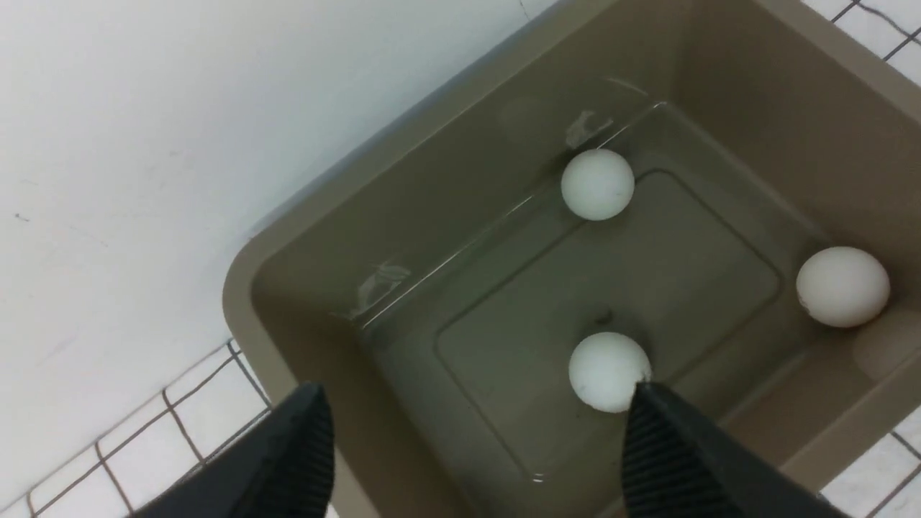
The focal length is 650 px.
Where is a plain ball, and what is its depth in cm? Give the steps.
Location: (842, 279)
Opposite edges: (843, 247), (843, 327)
Size in pixels = 327 − 247 = 80 px
Actual size ≈ 4.1 cm
Distance from the camera = focal length × actual size / size in pixels = 650 × 4.1 / 80 = 33.3 cm
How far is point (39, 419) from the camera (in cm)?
33.4
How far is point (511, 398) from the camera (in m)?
0.353
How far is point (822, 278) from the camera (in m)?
0.328
